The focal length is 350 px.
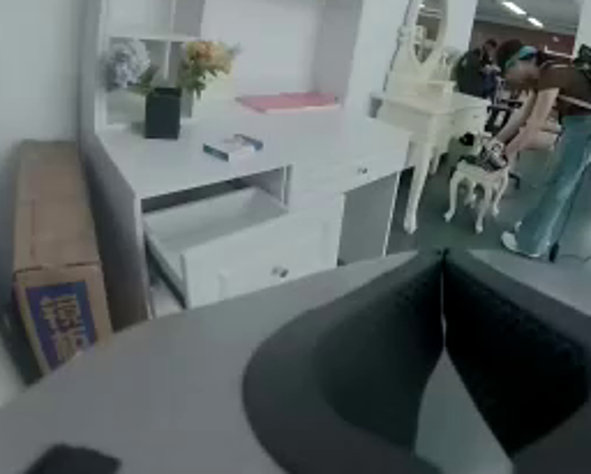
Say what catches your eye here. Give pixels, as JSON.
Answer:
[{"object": "drawer", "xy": [227, 227]}]

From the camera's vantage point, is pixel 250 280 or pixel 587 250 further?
pixel 587 250

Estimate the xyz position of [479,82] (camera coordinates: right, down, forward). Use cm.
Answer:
(147.8, -122.6, 241.8)

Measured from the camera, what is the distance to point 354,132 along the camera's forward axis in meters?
1.23

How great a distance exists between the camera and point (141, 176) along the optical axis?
2.578 feet

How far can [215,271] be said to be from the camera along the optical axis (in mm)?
691

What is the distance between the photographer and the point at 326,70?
1.51 m

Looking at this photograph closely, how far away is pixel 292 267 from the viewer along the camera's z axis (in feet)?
2.72

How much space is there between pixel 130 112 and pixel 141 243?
498 mm

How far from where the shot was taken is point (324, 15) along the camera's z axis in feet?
4.60

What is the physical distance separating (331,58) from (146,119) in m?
0.91

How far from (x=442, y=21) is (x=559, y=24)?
357.3 cm

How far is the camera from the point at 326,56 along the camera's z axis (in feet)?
4.85

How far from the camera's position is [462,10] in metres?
2.17

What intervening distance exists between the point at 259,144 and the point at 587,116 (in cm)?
159.6

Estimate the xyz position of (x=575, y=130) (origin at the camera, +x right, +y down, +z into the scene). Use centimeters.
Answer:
(141.0, -44.8, 134.9)

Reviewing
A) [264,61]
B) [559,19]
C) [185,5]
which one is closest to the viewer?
[185,5]

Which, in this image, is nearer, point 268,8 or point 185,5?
point 185,5
